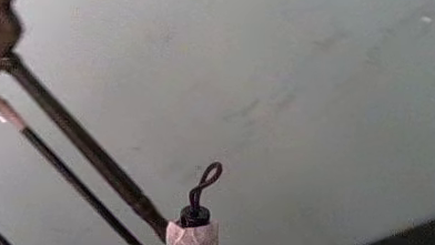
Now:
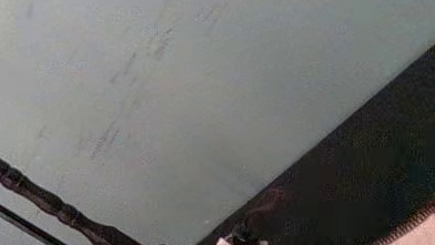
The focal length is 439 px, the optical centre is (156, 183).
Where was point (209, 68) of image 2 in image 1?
[325, 131]
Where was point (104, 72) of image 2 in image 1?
[221, 109]
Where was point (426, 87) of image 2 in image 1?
out of view
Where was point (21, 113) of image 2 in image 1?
[126, 125]
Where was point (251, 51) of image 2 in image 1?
[373, 127]
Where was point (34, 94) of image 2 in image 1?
[145, 111]
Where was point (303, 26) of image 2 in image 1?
[434, 117]
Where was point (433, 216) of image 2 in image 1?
out of view
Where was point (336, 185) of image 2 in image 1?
out of view
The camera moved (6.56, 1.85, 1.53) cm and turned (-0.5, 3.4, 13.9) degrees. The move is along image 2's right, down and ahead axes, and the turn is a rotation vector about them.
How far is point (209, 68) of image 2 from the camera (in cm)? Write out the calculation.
Same point in image 1: (325, 131)
Lens distortion: small
Corrected for the turn = (325, 131) rotated by (0.5, -3.4, -13.9) degrees = (279, 93)
Parallax in x = 279 − 209 = 70 px
Pixels from centre = 279 − 156 = 123 px
Depth = (focal length × move right − pixels from centre × move ahead) / parallax = (439 × 6.56 − 123 × 1.53) / 70 = (2879.84 − 188.19) / 70 = 2691.65 / 70 = 38.5 cm
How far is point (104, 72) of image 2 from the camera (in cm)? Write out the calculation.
Same point in image 1: (221, 109)
Lens distortion: small
Corrected for the turn = (221, 109) rotated by (0.5, -3.4, -13.9) degrees = (175, 95)
Parallax in x = 175 − 104 = 71 px
Pixels from centre = 175 − 156 = 19 px
Depth = (focal length × move right − pixels from centre × move ahead) / parallax = (439 × 6.56 − 19 × 1.53) / 71 = (2879.84 − 29.07) / 71 = 2850.77 / 71 = 40.2 cm
